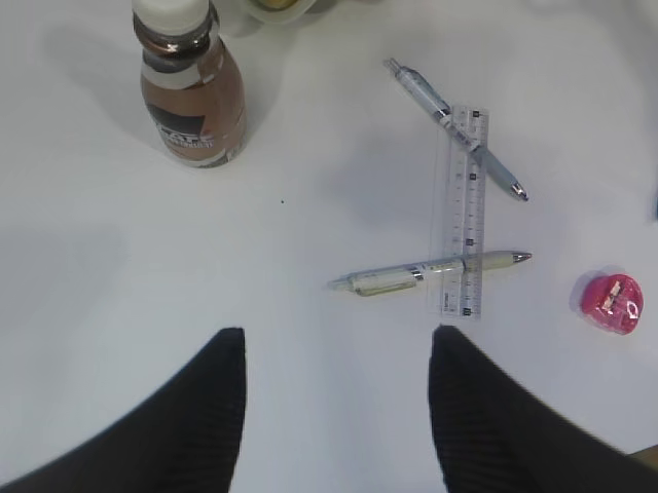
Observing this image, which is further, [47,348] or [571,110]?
[571,110]

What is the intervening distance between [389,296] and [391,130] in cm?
12.5

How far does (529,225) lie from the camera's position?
0.39 metres

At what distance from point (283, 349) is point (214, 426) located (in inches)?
9.99

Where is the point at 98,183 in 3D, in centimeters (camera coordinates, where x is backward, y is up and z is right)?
(-34.7, 3.2, -15.8)

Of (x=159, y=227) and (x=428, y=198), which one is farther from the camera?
(x=428, y=198)

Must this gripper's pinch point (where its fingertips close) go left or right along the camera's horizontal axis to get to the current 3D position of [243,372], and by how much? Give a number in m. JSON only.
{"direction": "left", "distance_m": 0.022}

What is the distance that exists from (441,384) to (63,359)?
29.1 centimetres

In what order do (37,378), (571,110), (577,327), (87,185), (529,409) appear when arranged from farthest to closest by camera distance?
1. (571,110)
2. (577,327)
3. (87,185)
4. (37,378)
5. (529,409)

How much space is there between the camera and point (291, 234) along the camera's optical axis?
0.36 meters

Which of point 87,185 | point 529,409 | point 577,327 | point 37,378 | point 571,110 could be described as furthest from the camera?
point 571,110

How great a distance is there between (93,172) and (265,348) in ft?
0.55

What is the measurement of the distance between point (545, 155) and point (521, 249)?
79mm

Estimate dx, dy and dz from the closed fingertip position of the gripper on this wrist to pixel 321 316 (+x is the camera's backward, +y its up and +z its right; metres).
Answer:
(-0.229, -0.028, -0.008)

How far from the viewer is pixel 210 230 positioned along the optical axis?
35.0 cm

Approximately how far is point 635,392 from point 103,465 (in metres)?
0.41

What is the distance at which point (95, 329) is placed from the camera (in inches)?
12.91

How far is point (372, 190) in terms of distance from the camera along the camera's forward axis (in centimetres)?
37.3

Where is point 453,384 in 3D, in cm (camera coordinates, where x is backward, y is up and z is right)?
(-10.0, -3.0, 2.4)

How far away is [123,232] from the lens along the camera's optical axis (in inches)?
13.47

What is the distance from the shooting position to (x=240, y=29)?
38.4cm

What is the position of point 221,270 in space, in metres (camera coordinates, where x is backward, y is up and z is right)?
(-0.346, -0.028, -0.074)

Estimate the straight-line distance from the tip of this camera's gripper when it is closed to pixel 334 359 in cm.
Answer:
23.1

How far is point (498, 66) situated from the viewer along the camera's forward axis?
0.41 m

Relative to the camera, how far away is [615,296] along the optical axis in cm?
36.8

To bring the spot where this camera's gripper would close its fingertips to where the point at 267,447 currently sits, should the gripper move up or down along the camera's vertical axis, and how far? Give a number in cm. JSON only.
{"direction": "down", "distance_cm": 10.9}

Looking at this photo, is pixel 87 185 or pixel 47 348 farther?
pixel 87 185
